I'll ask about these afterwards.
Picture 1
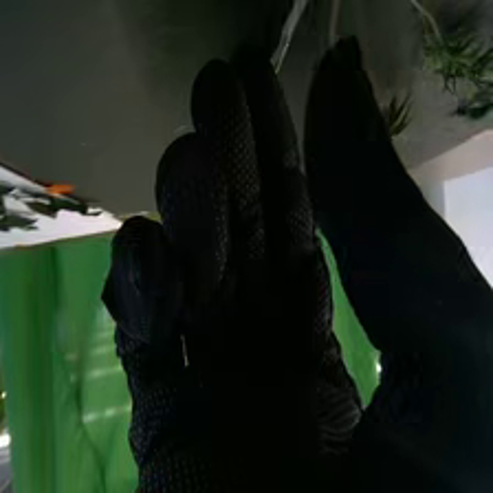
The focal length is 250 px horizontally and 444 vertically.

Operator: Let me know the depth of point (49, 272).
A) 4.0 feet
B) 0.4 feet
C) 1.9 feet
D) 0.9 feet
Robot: A
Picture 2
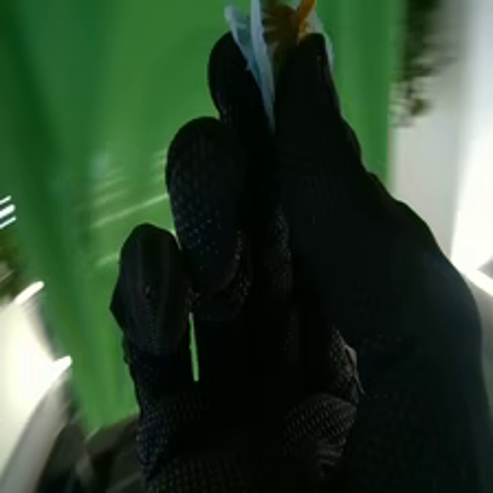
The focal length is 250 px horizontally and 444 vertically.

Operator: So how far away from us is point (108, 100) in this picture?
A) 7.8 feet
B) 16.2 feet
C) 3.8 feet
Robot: C
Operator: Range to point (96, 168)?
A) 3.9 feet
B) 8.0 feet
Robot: A
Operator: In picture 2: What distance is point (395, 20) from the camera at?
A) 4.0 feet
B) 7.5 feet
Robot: A
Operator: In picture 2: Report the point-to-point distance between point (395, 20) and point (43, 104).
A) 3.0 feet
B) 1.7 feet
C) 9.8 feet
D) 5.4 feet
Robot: D
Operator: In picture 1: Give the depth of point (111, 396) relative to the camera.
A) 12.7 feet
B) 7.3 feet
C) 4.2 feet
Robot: C
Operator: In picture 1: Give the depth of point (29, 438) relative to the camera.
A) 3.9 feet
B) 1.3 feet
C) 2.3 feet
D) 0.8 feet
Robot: A
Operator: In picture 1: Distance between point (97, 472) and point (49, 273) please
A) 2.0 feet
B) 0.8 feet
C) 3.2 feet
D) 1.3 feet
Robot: A
